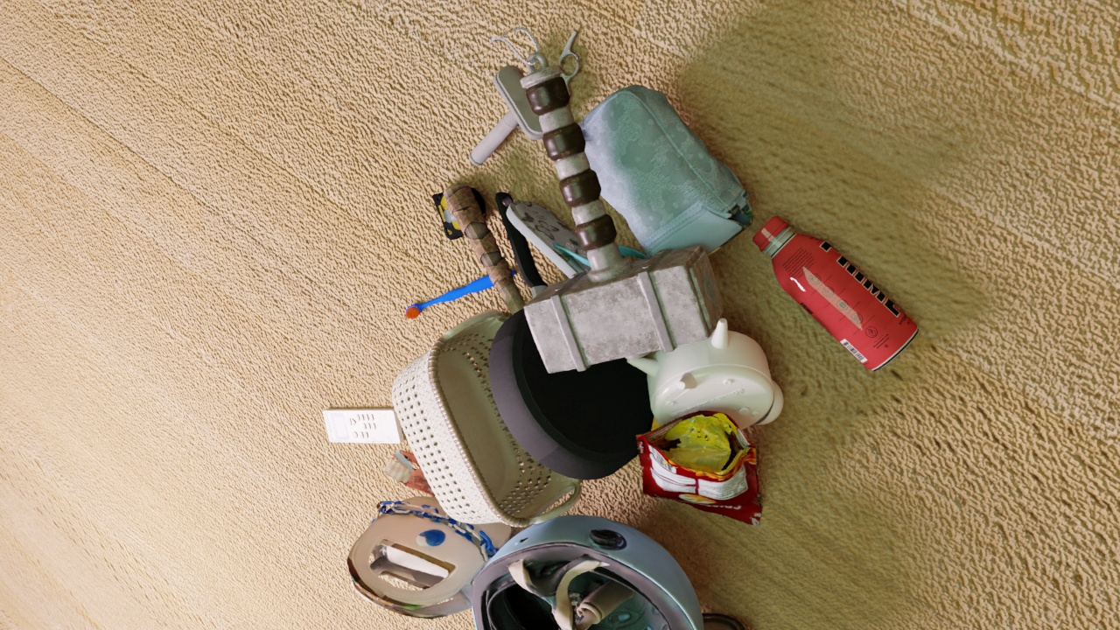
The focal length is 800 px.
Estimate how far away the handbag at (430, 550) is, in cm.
104.2
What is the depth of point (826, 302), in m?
0.76
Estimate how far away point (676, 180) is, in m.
0.75
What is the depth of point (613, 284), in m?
0.71
